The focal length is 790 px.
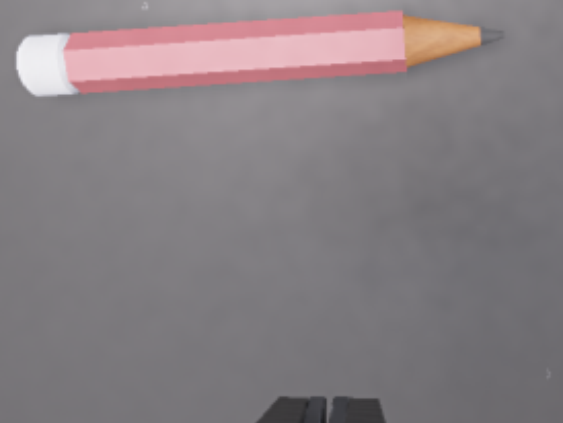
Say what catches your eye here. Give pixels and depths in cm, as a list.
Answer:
- pencil (239, 52): 14.2 cm

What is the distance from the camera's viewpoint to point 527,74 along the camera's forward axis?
143 mm

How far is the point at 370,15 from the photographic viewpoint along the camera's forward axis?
140mm

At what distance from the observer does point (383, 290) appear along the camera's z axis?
161 mm

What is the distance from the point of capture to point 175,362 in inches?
6.81
